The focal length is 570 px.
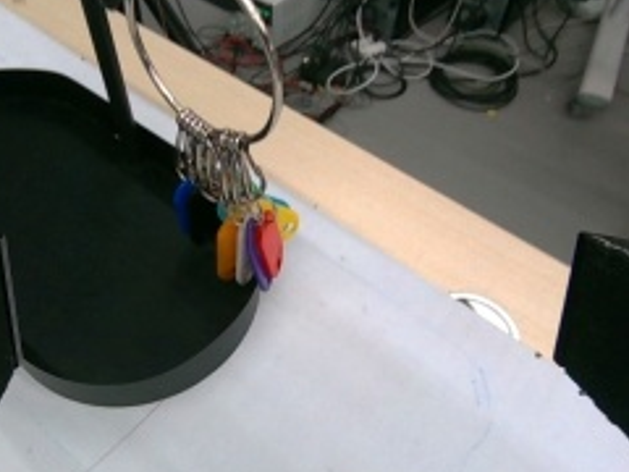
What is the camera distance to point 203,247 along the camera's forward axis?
0.34 m

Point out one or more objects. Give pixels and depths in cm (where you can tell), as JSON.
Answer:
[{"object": "black stand", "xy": [103, 17]}, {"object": "black oval tray", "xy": [51, 221], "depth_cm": 34.9}, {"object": "large metal key ring", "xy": [205, 43]}]

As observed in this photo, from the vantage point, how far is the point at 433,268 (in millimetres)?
380

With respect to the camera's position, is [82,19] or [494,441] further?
[82,19]

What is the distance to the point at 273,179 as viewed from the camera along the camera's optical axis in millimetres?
418

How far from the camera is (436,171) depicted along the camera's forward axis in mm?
1401

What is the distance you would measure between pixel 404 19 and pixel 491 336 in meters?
1.52

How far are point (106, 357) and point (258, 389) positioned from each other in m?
0.08

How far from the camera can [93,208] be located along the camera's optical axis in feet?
1.18

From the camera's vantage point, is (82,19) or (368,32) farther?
(368,32)

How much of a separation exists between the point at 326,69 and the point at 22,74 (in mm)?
1253

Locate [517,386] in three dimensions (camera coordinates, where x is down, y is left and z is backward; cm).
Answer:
(7.8, -10.2, -31.2)

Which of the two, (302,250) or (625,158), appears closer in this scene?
(302,250)

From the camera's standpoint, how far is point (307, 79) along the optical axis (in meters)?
1.55

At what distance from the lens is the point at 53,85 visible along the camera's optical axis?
40.2cm

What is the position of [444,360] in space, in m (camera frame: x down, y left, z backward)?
(0.066, -0.067, -0.317)

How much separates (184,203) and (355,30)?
4.952 ft

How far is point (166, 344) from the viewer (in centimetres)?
30.2
